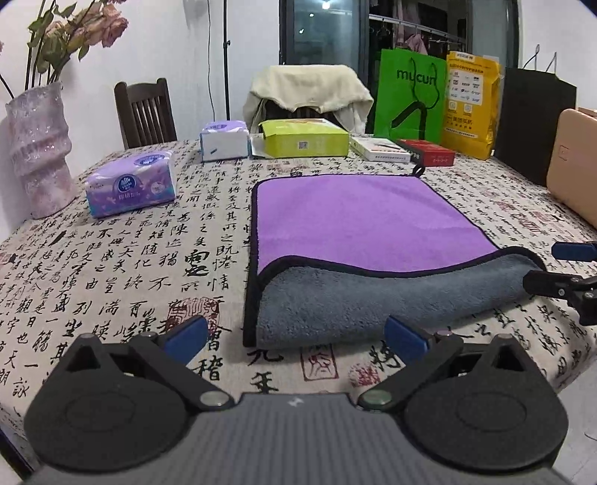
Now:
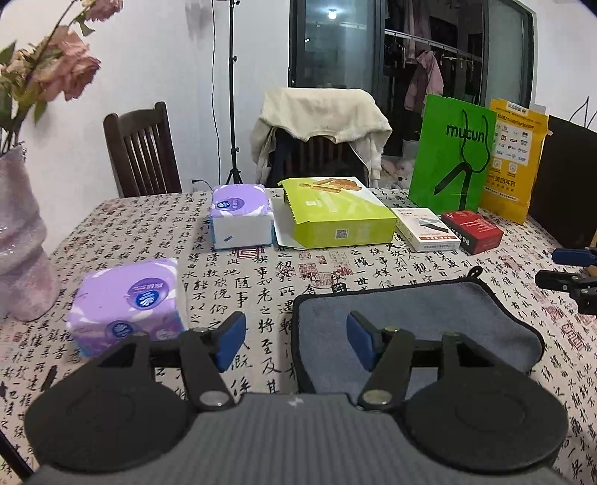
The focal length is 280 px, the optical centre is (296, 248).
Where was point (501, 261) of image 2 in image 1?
[452, 173]
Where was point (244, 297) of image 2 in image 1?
[221, 179]
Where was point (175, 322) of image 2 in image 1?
[166, 174]
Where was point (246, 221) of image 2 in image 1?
[228, 135]
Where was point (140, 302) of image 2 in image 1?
[142, 162]
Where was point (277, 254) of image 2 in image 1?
[251, 161]
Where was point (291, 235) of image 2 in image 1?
[264, 151]
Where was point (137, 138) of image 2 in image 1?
[141, 106]
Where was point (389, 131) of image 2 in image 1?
[370, 101]
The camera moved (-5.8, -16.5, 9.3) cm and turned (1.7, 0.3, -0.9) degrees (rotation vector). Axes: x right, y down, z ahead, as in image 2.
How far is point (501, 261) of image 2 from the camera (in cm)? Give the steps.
Match in image 1: (452, 173)
Lens distortion: too large to triangulate
Estimated depth ≈ 42.3 cm
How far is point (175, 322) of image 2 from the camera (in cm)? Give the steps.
Match in image 1: (166, 174)
Lens distortion: too large to triangulate
Estimated depth ≈ 25.1 cm
